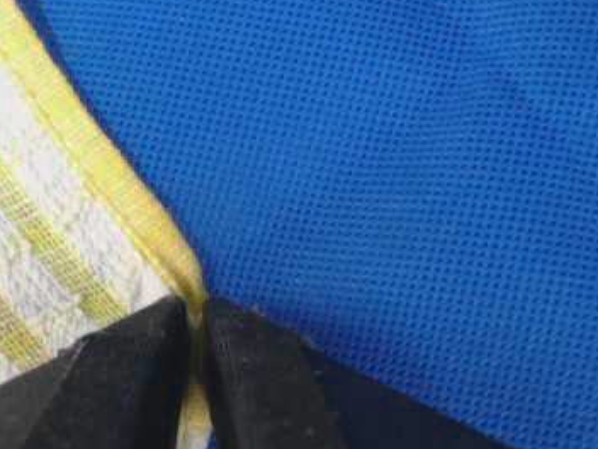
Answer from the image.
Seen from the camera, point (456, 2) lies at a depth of 17.0 centimeters.
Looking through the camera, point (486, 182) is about 16.3 centimeters away.
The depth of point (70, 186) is 17.0 centimeters.
